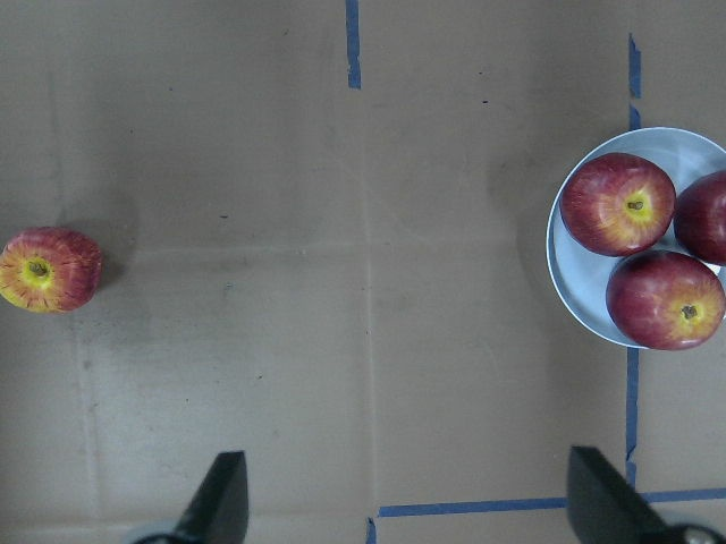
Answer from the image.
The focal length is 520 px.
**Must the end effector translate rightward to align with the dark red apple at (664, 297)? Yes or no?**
Yes

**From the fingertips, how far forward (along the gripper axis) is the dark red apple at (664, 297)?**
9.0 in

